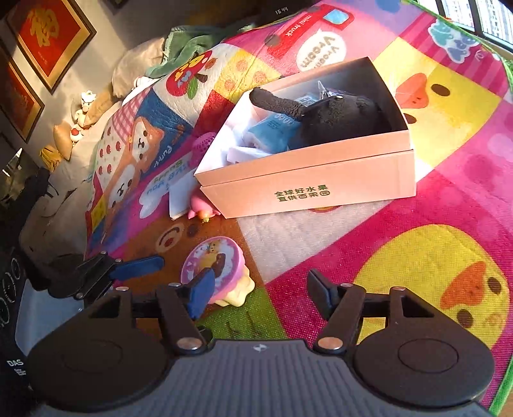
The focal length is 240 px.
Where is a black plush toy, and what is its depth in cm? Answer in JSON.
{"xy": [337, 117], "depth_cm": 18.5}
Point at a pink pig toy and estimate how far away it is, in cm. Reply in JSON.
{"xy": [202, 207], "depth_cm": 26.3}
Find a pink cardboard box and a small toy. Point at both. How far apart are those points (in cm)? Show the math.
Pink cardboard box: pixel (367, 168), depth ≈ 16.6 cm
Small toy: pixel (220, 254), depth ≈ 17.5 cm
Difference in the image plane ≈ 12.9 cm
Depth difference = 17.5 − 16.6 = 0.9 cm
Distance = √(difference in the image plane² + depth difference²) = √(12.9² + 0.9²) = 12.9 cm
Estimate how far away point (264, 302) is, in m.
0.184
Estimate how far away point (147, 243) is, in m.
0.319
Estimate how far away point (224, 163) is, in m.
0.265
